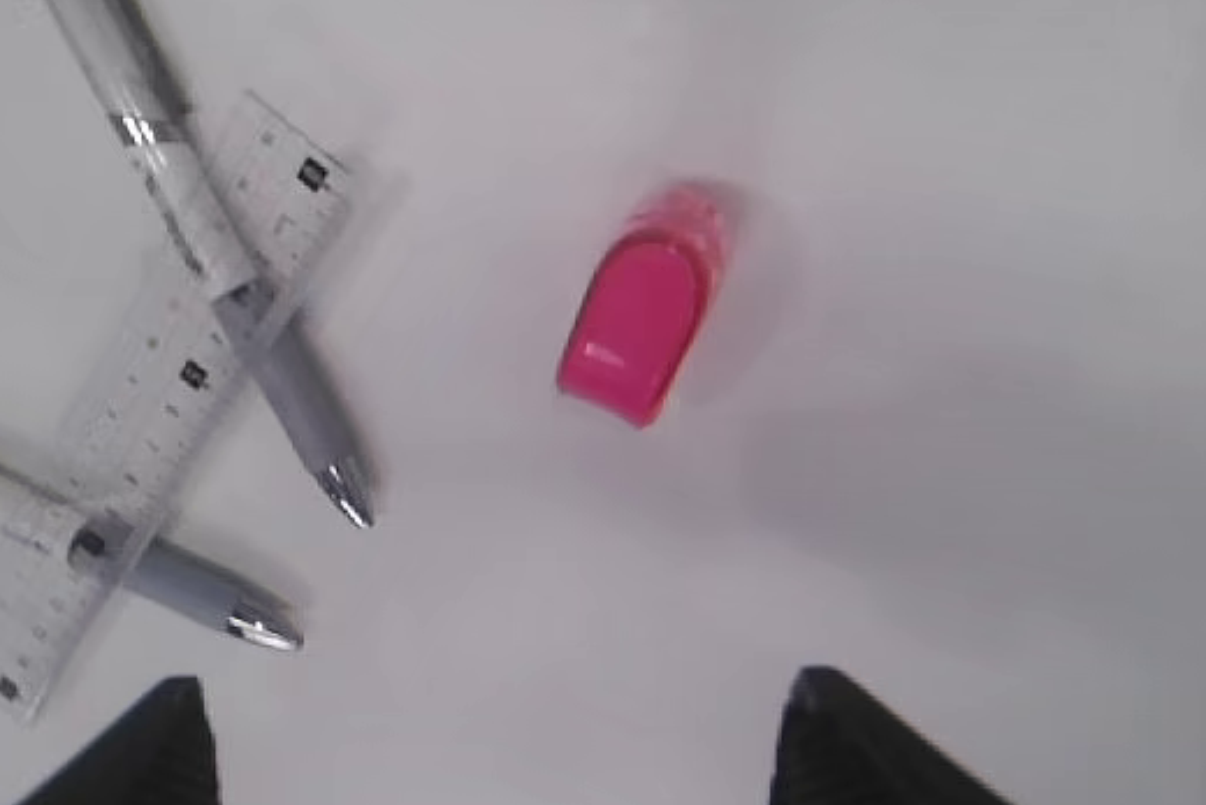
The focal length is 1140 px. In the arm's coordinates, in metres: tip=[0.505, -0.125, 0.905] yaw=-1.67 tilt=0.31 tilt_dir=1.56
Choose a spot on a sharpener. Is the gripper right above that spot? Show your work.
Sharpener: pixel (638, 332)
Spot straight below the gripper: (626, 415)
Error right in the image ~ 0.001 m
Error up in the image ~ 0.015 m
Image right, in the arm's axes = (cos(yaw), sin(yaw)) = (cos(-1.67), sin(-1.67)) = (-0.099, -0.995)
Image up, in the arm's axes = (-sin(yaw), cos(yaw)) = (0.995, -0.099)
Move = error right * image right + error up * image up = 0.001 * (-0.099, -0.995) + 0.015 * (0.995, -0.099) = (0.015, -0.002) m
Goal = tip + move = (0.505, -0.125) + (0.015, -0.002) = (0.520, -0.127) m
Length of the move = sqrt(0.015**2 + (-0.002)**2) = 0.015 m
Lined up (within 0.02 m)? 0.015 < 0.02, so yes
